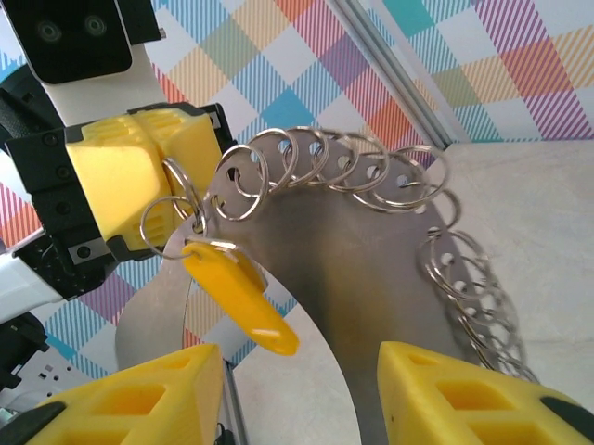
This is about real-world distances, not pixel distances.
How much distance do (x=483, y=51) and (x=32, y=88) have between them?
2.129 ft

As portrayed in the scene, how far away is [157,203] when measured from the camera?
0.368 ft

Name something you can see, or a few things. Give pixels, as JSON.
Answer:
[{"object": "keyring", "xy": [407, 181]}]

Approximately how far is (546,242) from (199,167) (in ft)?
1.661

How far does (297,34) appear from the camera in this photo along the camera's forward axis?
0.752 meters

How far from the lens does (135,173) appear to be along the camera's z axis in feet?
0.364

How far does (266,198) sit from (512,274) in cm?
46.5

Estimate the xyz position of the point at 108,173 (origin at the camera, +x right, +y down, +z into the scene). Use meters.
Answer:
(-0.058, -0.016, 0.115)

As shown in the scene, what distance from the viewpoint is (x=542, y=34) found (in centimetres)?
51.0

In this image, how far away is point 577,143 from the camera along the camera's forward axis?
0.562m

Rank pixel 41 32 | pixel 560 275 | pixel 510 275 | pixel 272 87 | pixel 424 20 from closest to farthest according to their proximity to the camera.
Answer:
1. pixel 41 32
2. pixel 560 275
3. pixel 510 275
4. pixel 424 20
5. pixel 272 87

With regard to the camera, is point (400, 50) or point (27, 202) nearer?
point (27, 202)

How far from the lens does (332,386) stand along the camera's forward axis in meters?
0.547

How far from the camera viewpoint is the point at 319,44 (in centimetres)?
77.0

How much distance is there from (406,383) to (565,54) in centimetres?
62.6

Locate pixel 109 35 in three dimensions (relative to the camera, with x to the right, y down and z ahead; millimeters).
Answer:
(-82, -84, 162)

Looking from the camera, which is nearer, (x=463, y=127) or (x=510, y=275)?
(x=510, y=275)

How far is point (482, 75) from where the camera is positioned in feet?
2.123
